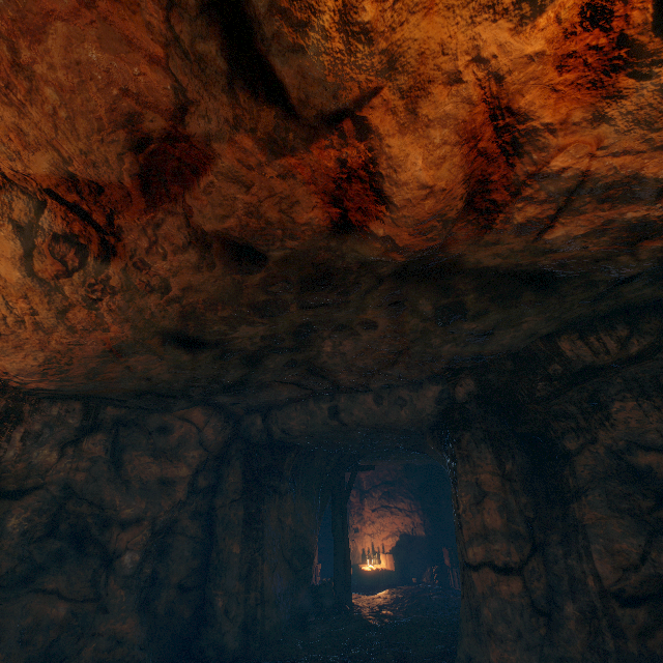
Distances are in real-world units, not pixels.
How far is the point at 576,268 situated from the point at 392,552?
15114 mm

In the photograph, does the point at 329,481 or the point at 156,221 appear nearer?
the point at 156,221

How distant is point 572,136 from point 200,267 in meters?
3.44

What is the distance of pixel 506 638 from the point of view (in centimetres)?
538

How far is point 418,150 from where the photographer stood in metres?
2.35

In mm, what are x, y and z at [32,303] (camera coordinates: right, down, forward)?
(-3305, -315, 3666)

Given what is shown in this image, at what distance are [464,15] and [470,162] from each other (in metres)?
0.90

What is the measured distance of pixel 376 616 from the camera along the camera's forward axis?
9.36 meters

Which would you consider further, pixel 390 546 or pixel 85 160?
pixel 390 546

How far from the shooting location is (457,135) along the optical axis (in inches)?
92.8

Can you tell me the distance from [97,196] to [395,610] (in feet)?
42.8

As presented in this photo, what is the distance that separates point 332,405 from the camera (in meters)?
8.38

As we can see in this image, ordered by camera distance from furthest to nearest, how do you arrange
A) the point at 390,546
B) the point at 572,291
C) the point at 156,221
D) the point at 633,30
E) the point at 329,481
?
the point at 390,546 → the point at 329,481 → the point at 572,291 → the point at 156,221 → the point at 633,30

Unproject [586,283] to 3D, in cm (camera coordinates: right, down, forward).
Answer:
(332, -63, 430)

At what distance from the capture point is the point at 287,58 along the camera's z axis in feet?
5.73

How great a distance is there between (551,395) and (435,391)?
2194mm

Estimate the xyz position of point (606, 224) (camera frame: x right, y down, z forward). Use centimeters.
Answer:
(252, -98, 304)

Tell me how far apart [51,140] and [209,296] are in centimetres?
188

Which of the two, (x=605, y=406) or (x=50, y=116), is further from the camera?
(x=605, y=406)

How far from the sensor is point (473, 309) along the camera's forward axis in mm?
4969

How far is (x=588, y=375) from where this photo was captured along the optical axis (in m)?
5.73

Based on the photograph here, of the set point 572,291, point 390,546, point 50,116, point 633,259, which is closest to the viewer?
point 50,116

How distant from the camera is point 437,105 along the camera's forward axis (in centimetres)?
218
